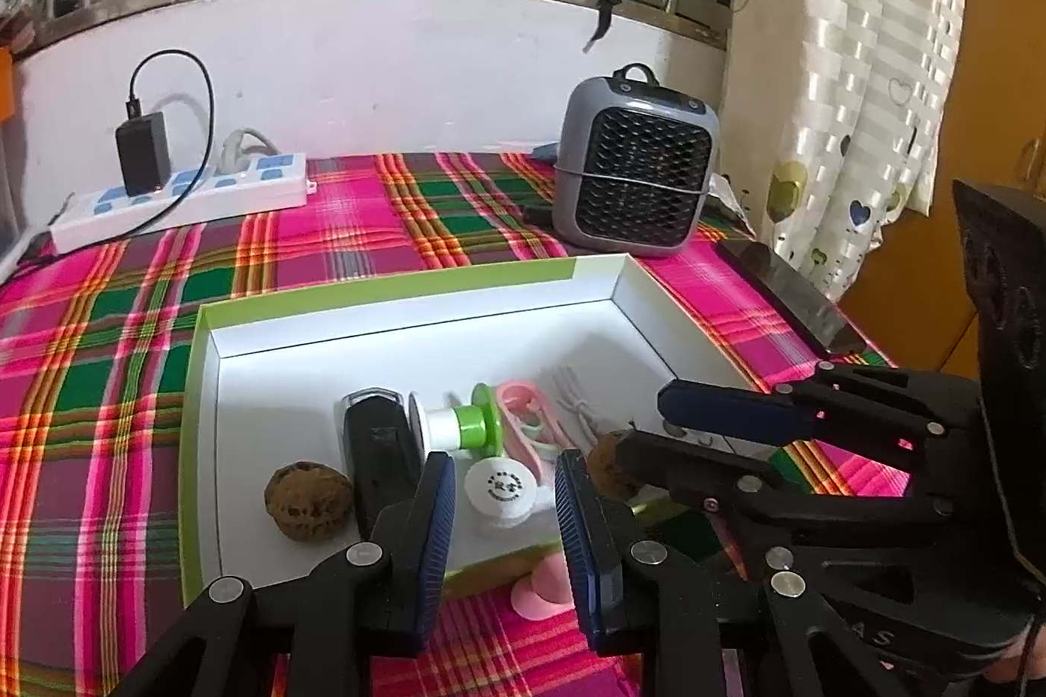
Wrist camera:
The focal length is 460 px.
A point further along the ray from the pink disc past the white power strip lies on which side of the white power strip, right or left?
Left.

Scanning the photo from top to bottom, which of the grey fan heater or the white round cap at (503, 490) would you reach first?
The grey fan heater.

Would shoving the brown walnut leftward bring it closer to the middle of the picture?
No.

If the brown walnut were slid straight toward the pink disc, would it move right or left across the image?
Right.

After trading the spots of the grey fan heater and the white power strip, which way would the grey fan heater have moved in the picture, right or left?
Left.

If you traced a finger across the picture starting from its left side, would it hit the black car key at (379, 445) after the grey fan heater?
No.

